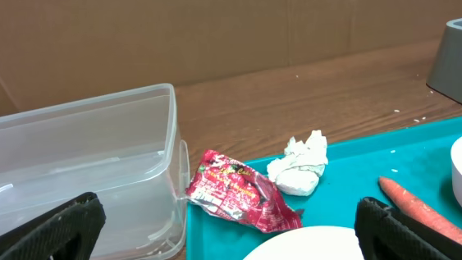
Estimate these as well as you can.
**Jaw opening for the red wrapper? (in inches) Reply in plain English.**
2.2 inches wide.

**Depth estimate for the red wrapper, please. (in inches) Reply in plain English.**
That's 11.4 inches.

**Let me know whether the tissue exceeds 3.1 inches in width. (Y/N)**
N

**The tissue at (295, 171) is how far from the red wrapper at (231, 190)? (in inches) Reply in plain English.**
Around 2.9 inches.

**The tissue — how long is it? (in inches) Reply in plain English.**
Looks like 3.1 inches.

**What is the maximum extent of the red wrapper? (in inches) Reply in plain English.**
4.9 inches or so.

